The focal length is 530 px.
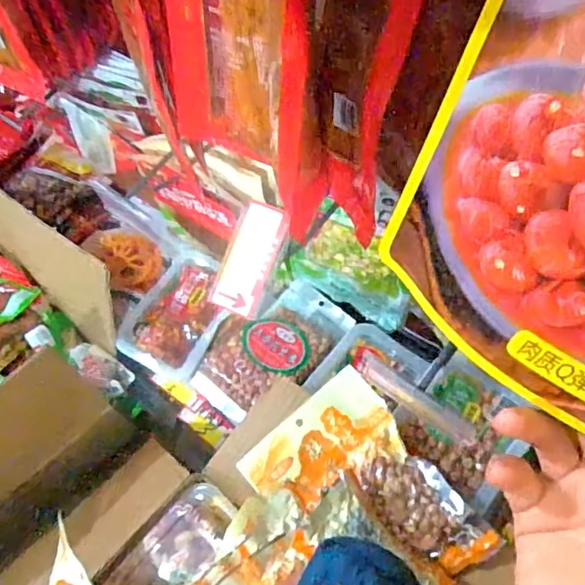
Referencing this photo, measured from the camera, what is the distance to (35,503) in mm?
669

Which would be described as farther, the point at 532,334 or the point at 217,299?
the point at 217,299

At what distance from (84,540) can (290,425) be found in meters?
0.26

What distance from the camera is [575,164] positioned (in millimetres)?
190

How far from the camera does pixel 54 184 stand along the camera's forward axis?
84.4cm

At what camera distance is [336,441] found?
0.53 meters

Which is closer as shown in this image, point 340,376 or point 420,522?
point 420,522

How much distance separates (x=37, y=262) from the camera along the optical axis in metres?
0.74

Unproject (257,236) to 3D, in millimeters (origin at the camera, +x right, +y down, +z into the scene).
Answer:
(-27, -43, 418)

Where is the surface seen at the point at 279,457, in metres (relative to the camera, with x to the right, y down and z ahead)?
(-0.013, 0.163, 0.527)

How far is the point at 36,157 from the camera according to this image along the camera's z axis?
94.1 cm

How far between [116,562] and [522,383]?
45.3 centimetres

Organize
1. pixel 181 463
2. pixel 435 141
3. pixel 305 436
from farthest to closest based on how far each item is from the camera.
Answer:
pixel 181 463
pixel 305 436
pixel 435 141

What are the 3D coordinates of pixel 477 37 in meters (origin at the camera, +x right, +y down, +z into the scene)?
(0.071, -0.097, 0.206)

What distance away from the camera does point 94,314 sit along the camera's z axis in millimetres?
688

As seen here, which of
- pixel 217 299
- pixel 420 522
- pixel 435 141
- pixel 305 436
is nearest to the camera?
pixel 435 141

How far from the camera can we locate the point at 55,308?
764 mm

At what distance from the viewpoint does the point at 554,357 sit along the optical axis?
22.7 centimetres

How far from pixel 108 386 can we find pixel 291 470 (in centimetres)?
29.5

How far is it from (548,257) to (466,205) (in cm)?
4.1

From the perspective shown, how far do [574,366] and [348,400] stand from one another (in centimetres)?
32.9

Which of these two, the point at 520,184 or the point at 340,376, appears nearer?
the point at 520,184

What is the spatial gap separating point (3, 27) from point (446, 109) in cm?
51.3
